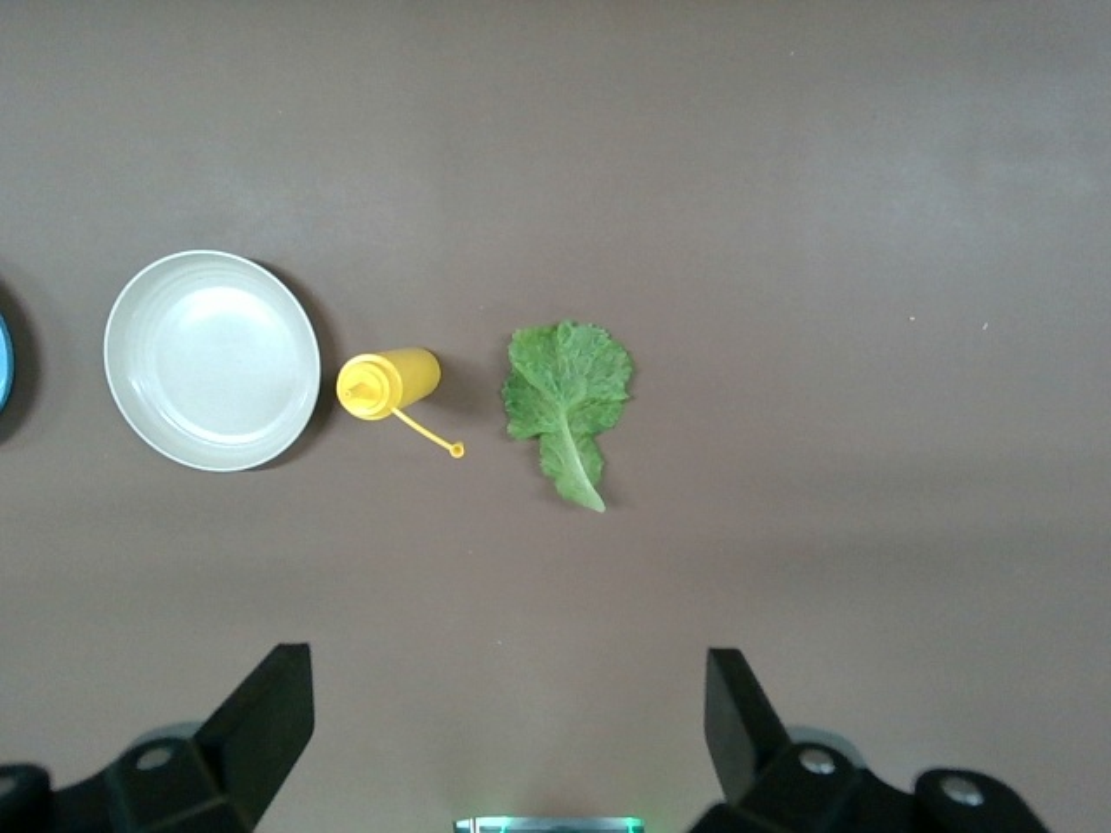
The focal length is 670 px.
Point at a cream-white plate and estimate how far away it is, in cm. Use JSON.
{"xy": [210, 342], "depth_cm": 61.7}
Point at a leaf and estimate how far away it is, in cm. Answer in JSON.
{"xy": [565, 394], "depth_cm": 59.4}
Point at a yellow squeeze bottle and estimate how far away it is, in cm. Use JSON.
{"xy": [379, 382], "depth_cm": 47.3}
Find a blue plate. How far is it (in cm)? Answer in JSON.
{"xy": [6, 339], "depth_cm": 61.2}
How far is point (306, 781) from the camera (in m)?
0.70
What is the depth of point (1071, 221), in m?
0.57
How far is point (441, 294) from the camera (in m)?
0.61
